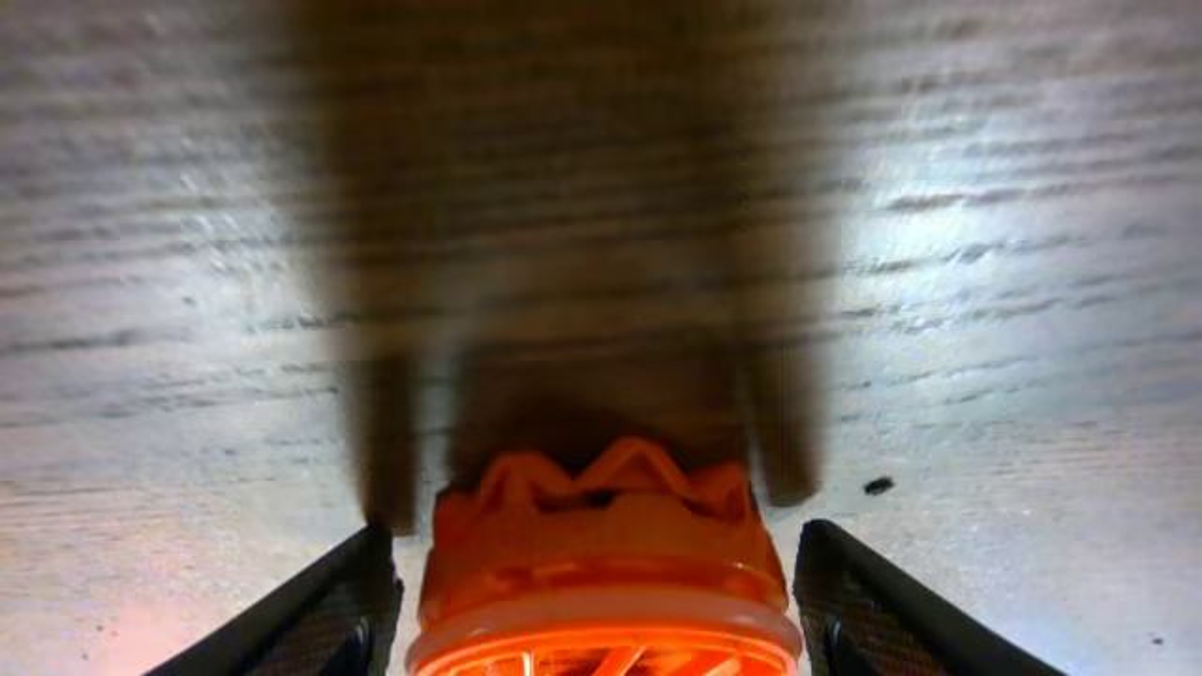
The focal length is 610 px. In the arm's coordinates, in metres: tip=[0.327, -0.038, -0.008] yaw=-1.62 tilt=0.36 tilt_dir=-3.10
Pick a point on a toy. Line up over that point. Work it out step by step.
Toy: pixel (601, 547)
Going straight down, the gripper lands at: (597, 533)
Gap right in the image ≈ 0.000 m
Gap up in the image ≈ 0.028 m (measured parallel to the ground, though from here the point appears below the landing spot)
Image right, in the arm's axes = (cos(yaw), sin(yaw)) = (cos(-1.62), sin(-1.62)) = (-0.049, -0.999)
Image up, in the arm's axes = (-sin(yaw), cos(yaw)) = (0.999, -0.049)
Move = gap right × image right + gap up × image up = 0.000 × (-0.049, -0.999) + 0.028 × (0.999, -0.049) = (0.028, -0.001) m
Target = tip + move = (0.327, -0.038) + (0.028, -0.001) = (0.355, -0.039) m
Length of the move = √(0.028² + (-0.001)²) = 0.028 m
Lined up to begin with (within 0.02 m)? 0.028 ≥ 0.02, so no
